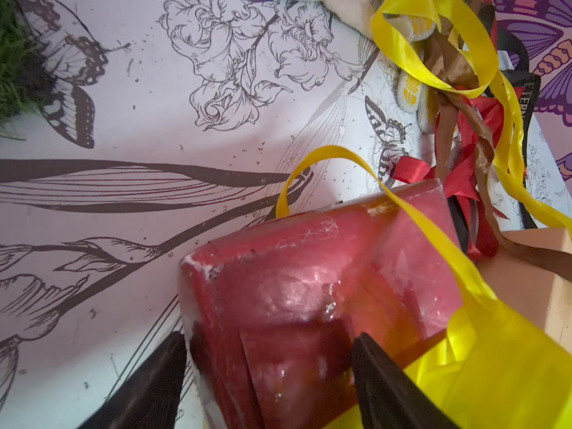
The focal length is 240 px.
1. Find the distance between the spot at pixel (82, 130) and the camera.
around 12.3 centimetres
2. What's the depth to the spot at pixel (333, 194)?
around 19.9 centimetres
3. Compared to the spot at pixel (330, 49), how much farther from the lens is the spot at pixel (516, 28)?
around 19.7 centimetres
